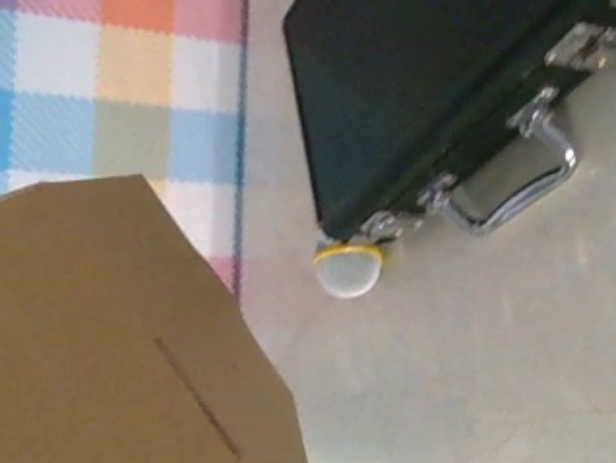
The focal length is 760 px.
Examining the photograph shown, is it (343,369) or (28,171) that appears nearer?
(343,369)

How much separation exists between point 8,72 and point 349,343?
19.17 inches

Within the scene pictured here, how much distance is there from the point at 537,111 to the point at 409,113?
0.248ft

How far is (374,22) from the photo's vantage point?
48.1 cm

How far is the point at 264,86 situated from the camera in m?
0.830

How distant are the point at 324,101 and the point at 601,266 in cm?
23.3

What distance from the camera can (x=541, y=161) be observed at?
1.427 ft

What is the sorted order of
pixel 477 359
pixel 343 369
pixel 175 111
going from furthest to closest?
pixel 175 111 > pixel 343 369 > pixel 477 359

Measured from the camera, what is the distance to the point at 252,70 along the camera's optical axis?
0.864 metres

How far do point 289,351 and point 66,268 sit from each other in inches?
21.29

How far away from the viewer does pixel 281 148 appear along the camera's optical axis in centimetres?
77.7

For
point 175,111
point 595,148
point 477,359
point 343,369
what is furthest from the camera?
point 175,111

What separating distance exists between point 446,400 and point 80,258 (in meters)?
0.346

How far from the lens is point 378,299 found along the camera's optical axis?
59.5 centimetres

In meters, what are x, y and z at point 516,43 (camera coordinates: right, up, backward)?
(0.100, 0.090, -0.363)

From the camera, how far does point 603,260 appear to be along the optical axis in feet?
1.287

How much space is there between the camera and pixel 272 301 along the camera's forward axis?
0.786m

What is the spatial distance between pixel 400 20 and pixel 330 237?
0.160 m

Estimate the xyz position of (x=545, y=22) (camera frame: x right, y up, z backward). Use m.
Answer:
(0.109, 0.096, -0.347)

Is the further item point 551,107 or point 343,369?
point 343,369

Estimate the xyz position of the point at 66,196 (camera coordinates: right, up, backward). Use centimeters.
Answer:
(-7.4, 1.1, -23.3)

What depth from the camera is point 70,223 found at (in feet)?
0.742

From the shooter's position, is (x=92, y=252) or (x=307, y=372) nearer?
(x=92, y=252)
